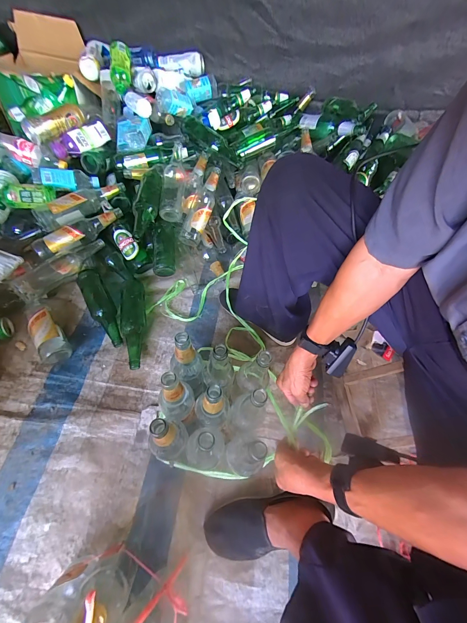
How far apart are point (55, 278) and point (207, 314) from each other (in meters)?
0.450

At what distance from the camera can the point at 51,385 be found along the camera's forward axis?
657 mm

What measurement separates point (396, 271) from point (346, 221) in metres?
0.105

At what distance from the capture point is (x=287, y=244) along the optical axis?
441mm

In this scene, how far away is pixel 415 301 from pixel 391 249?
0.329 ft

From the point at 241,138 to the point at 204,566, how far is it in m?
1.140

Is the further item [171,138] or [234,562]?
[171,138]

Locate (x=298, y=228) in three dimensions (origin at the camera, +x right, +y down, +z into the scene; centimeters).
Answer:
(10.3, -13.1, 41.6)

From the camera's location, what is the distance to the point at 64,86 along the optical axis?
2.781 ft

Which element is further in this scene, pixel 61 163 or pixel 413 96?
pixel 413 96

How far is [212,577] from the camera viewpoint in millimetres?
497

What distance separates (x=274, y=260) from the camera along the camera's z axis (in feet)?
1.748

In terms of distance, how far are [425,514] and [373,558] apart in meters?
0.122

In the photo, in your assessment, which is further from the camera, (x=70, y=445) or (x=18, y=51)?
(x=18, y=51)

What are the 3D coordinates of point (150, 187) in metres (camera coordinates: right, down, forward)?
(-0.267, -0.399, 0.854)

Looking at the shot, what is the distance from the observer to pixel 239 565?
1.657 feet

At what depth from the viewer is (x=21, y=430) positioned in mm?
597

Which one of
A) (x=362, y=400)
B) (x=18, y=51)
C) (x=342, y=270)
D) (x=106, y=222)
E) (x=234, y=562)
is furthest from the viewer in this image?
(x=18, y=51)

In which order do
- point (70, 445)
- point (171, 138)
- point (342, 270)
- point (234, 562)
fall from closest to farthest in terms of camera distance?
point (342, 270), point (234, 562), point (70, 445), point (171, 138)

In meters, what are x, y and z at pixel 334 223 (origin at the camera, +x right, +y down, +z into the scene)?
(0.151, -0.131, 0.394)

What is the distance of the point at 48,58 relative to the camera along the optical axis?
100.8 cm

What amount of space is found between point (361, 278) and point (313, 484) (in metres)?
0.303

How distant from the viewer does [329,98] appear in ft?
3.314
